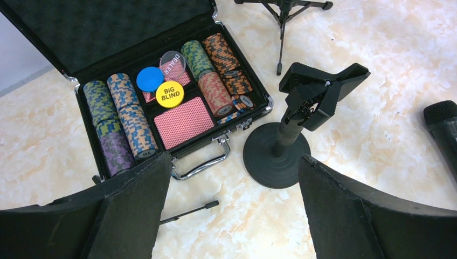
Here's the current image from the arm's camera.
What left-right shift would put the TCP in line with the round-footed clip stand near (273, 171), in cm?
To be in line with the round-footed clip stand near (273, 171), the fingertips should slide 6.5 centimeters to the right.

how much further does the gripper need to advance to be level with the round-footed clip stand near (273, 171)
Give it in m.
The forward offset of the round-footed clip stand near (273, 171) from the gripper's fingertips along the approach axis is 0.106 meters.

